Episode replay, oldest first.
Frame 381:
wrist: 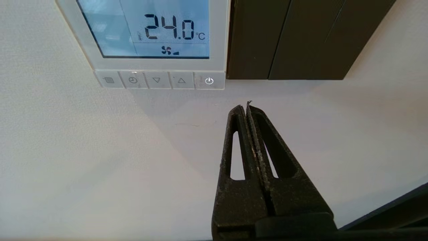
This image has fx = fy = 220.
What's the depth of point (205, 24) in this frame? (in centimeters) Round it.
11 centimeters
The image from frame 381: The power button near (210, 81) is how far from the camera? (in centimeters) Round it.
14 centimeters
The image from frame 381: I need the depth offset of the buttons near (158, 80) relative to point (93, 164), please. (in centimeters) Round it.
-11 centimeters
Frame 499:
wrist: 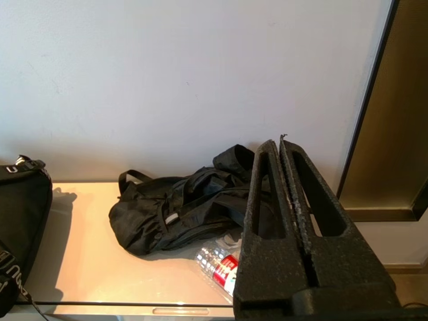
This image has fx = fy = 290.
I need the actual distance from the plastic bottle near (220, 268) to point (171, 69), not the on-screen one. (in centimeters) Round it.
43 centimeters
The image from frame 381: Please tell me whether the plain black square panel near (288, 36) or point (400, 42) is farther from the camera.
point (400, 42)
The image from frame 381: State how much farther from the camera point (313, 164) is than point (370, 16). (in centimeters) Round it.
15 centimeters
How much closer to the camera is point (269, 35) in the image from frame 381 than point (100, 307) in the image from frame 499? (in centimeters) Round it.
53 centimeters
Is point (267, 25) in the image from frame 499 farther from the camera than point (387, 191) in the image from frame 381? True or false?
true
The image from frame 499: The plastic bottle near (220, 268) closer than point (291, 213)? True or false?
false
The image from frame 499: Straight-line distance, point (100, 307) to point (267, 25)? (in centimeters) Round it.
68 centimeters
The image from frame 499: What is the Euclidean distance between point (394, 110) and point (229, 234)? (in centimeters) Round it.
47 centimeters
